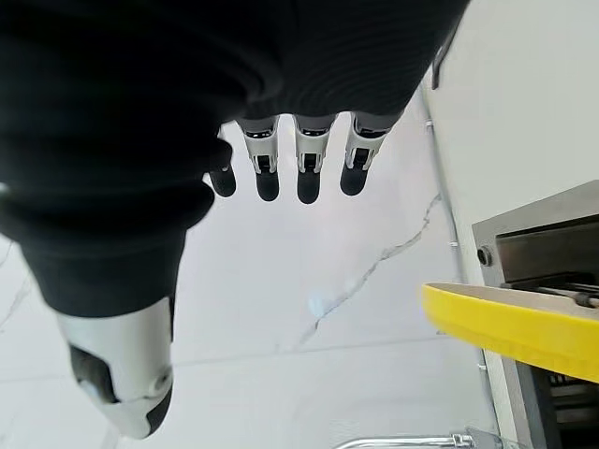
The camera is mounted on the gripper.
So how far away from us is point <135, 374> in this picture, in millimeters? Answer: about 72 mm
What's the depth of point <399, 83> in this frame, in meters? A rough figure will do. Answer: about 0.08 m
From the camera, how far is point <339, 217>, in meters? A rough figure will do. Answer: about 0.58 m
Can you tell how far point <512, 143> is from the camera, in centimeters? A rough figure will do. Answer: about 29 cm
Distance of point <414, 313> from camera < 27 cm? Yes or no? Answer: no
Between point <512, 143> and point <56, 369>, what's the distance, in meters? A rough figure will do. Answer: about 0.86 m
